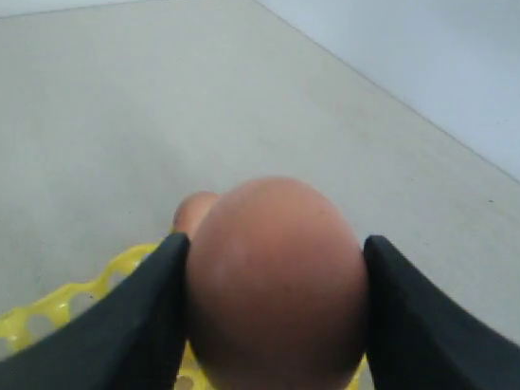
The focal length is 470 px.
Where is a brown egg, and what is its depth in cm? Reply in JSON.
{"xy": [278, 286], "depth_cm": 8.5}
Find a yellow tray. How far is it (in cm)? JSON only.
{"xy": [43, 311], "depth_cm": 26.4}
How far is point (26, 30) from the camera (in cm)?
60.4
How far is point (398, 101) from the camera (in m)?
0.573
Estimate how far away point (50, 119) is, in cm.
46.7
